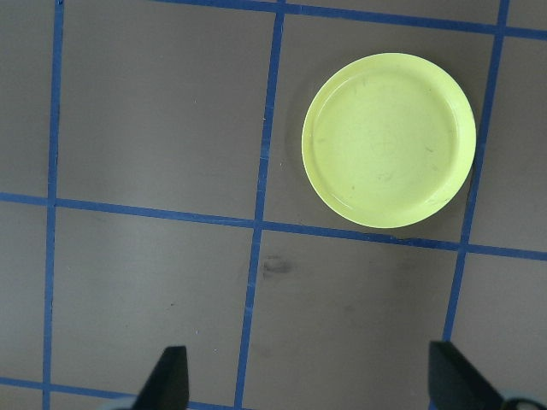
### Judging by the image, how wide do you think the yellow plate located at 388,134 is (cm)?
18.5 centimeters or so.

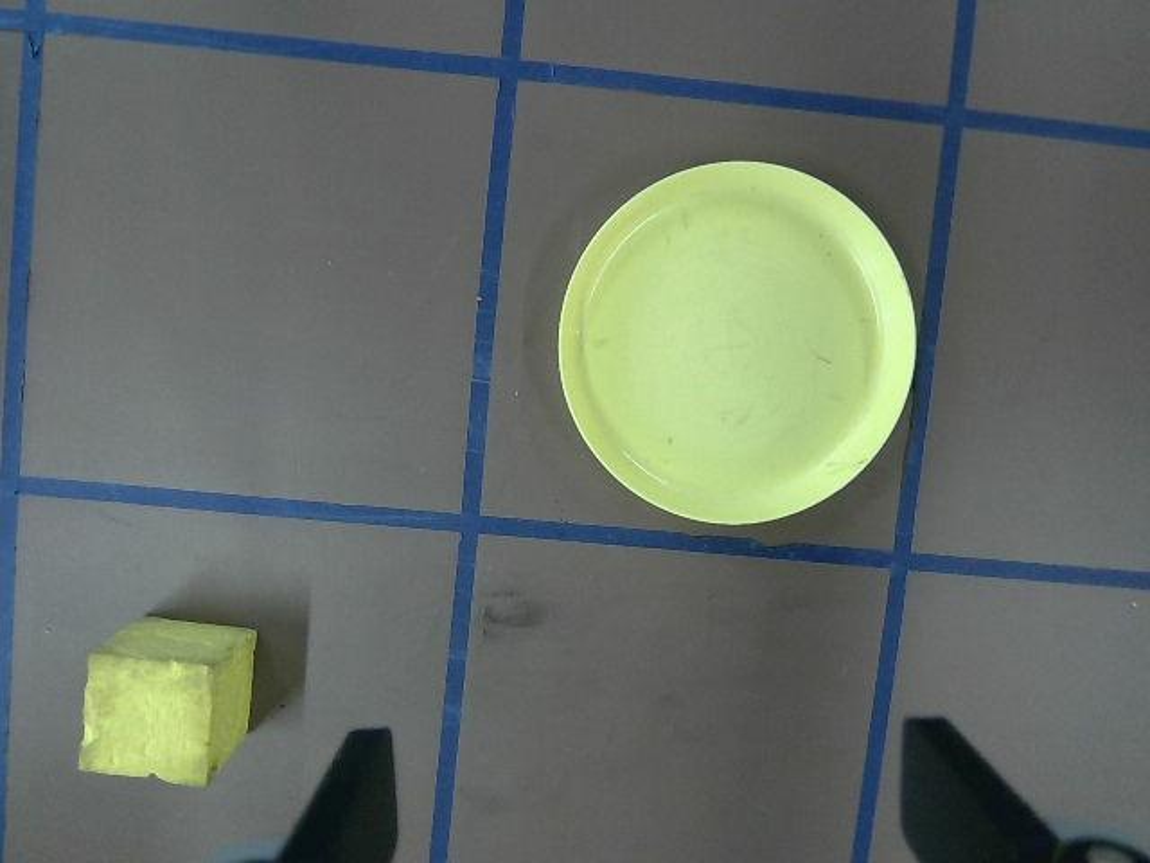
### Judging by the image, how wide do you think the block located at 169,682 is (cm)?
7.9 centimeters or so.

